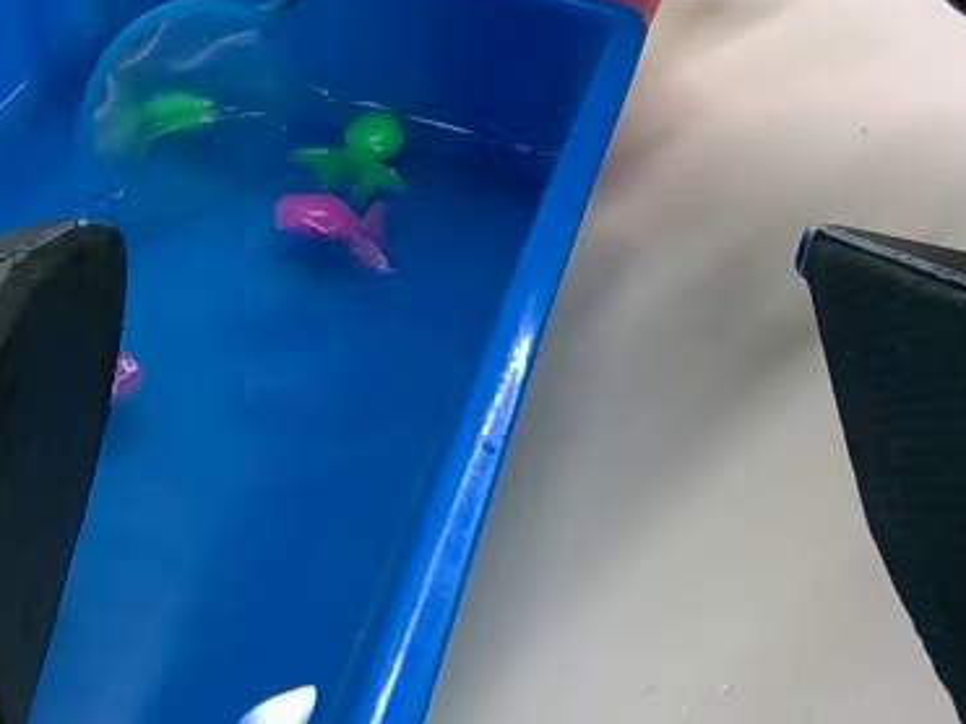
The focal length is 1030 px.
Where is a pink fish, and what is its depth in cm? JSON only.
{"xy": [321, 217], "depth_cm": 29.3}
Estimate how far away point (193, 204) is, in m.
0.299
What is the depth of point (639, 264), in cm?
32.1
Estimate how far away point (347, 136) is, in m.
0.320
